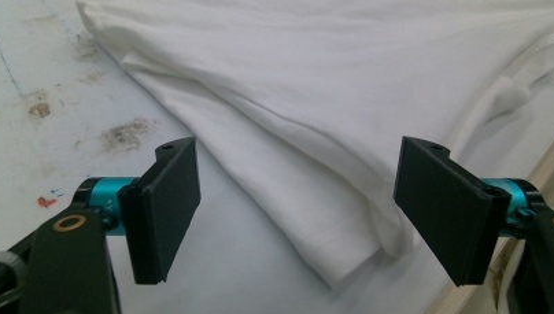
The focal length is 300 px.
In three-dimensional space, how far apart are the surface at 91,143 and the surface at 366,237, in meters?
0.159 meters

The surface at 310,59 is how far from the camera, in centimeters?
23.4 centimeters

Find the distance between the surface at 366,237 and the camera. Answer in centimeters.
13.5 centimeters

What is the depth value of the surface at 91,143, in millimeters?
170 millimeters

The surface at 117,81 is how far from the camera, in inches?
8.4 inches

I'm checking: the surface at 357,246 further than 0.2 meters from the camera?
No

